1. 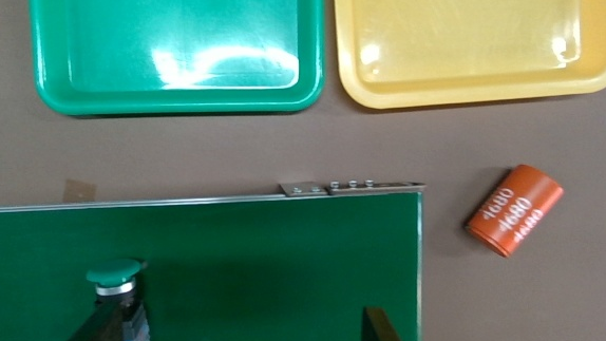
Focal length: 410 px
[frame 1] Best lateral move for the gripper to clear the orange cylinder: left.
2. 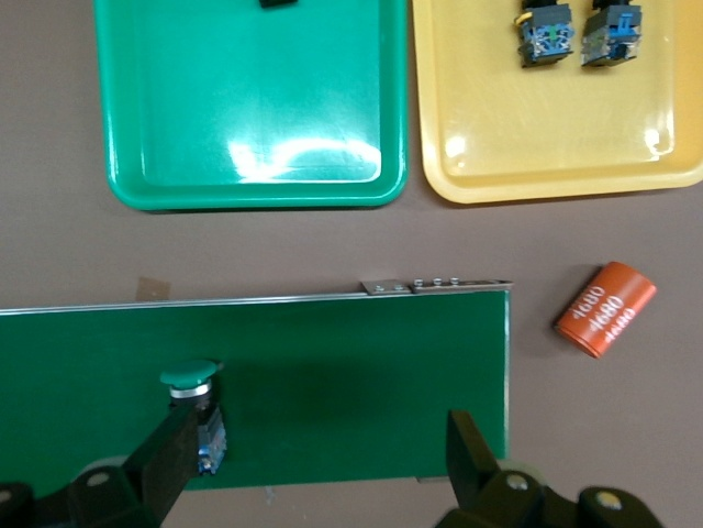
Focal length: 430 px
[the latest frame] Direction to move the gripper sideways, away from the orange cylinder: left.
